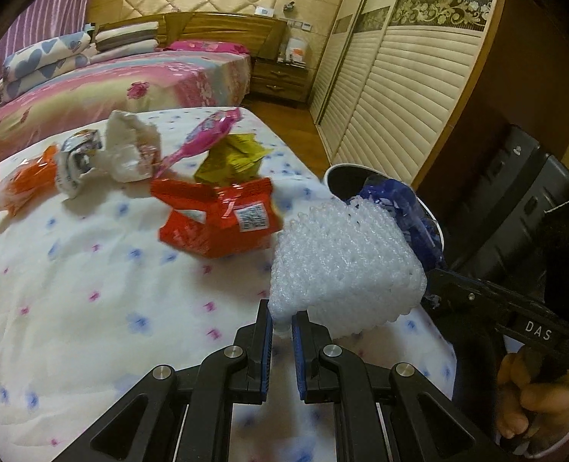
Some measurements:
**Question:** How far apart, point to point, are the spot at pixel 456,192 and the pink wrapper near 206,136 (centimeters)? No need to be exact. Digits only. Don't guess: give "None" if it isn't shown.
**Answer:** 68

**Question:** Point to a nightstand. Don't guess: give "None" if it isn't shown.
**Answer:** 280,77

**Question:** The spot at pixel 158,428 is how far from the camera (centimeters)? No need to be exact. Digits only.
**Answer:** 4

**Question:** Is a yellow packet visible?
**Answer:** yes

